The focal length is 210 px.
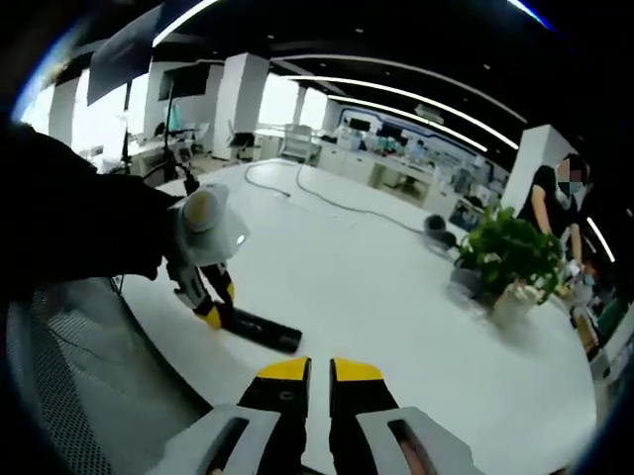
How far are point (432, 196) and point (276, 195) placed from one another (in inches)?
90.43

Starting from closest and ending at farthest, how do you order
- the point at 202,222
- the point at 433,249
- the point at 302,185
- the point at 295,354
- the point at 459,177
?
the point at 202,222 → the point at 295,354 → the point at 433,249 → the point at 302,185 → the point at 459,177

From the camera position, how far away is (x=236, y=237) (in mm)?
189

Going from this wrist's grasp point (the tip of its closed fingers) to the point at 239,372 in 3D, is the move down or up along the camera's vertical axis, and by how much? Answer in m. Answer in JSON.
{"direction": "down", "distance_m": 0.096}

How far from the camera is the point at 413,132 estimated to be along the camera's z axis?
3.984 m

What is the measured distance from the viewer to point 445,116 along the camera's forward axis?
3429 mm

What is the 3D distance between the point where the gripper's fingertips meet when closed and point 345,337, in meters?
0.200

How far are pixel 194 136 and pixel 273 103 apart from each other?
8.138ft

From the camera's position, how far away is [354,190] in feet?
3.188

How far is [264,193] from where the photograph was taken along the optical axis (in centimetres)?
71.9

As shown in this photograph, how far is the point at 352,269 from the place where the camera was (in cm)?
45.9

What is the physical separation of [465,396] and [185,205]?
0.466 metres

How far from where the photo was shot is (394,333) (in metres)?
0.331

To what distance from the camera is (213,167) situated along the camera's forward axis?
9.989 feet

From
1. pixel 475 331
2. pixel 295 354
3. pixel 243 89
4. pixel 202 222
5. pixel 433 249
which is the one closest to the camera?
pixel 202 222

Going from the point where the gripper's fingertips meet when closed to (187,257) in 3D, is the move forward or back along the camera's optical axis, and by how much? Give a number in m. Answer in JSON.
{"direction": "forward", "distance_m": 0.046}

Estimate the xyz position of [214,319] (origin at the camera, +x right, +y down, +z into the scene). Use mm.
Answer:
(-140, 85, 251)

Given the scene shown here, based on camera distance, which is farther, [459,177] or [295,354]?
[459,177]

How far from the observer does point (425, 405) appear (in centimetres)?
22.2

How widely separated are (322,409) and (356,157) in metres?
2.770

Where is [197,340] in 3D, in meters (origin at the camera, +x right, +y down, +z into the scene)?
(-0.171, 0.121, 0.247)

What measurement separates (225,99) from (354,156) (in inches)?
109.68

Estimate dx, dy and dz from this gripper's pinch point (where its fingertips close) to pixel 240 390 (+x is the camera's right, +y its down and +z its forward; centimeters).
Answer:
(-10.7, 11.1, 8.1)

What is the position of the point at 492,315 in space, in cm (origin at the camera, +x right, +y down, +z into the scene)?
(47.0, 15.8, 40.1)

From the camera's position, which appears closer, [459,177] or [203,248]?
[203,248]

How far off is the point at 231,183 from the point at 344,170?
2.198m

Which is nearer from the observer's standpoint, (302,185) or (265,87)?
(302,185)
